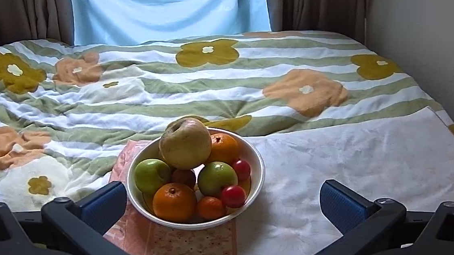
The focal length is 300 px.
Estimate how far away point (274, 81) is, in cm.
107.2
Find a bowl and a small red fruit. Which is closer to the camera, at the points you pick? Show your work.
Bowl: at (250, 154), depth ≈ 46.0 cm
Small red fruit: at (234, 196), depth ≈ 36.7 cm
Compare the depths: 36.7 < 46.0
Closer: small red fruit
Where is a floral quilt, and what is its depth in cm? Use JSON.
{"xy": [36, 119], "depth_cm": 94.3}
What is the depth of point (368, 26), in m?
1.498
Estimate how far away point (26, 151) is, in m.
0.802
